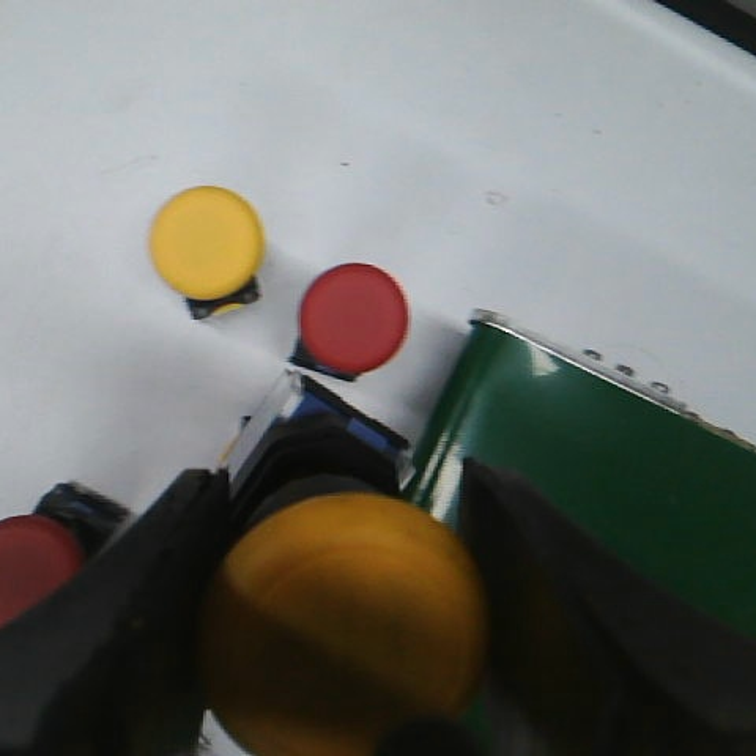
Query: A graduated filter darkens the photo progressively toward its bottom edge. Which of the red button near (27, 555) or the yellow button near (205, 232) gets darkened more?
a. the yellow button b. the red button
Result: b.
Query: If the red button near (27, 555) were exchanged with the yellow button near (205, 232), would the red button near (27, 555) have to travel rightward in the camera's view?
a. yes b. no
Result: a.
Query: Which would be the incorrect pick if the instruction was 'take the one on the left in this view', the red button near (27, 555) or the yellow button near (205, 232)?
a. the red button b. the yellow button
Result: b.
